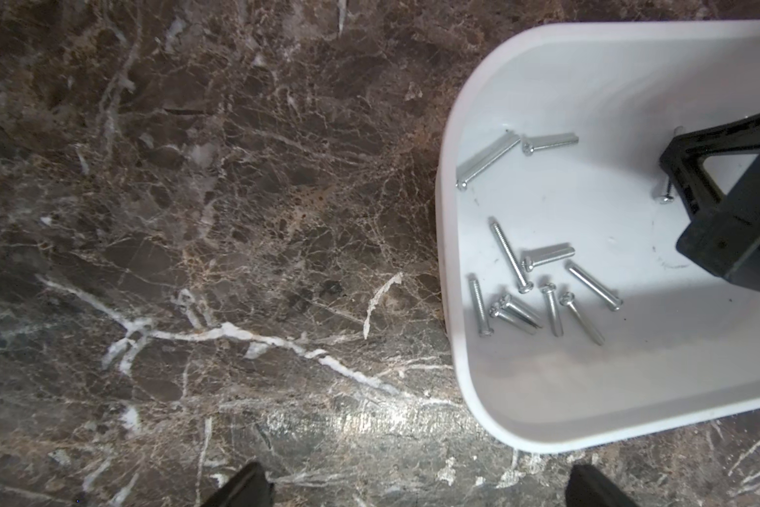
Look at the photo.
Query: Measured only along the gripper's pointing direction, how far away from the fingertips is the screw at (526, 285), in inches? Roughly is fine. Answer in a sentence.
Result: To be level with the screw at (526, 285), the gripper must still advance 4 inches.
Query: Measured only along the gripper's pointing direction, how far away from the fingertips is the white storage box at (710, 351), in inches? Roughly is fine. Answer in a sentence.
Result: To be level with the white storage box at (710, 351), the gripper must still advance 5 inches.
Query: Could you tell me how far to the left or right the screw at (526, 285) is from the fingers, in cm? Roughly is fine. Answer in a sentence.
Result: Laterally, the screw at (526, 285) lies away from the gripper tips by 6 centimetres to the right.
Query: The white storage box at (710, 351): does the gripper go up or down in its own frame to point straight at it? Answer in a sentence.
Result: For pointing at the white storage box at (710, 351), the required vertical shift in gripper coordinates is down.
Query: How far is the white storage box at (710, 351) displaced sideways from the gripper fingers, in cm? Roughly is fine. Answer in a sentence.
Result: The side offset from the fingertips to the white storage box at (710, 351) works out to 19 centimetres to the right.
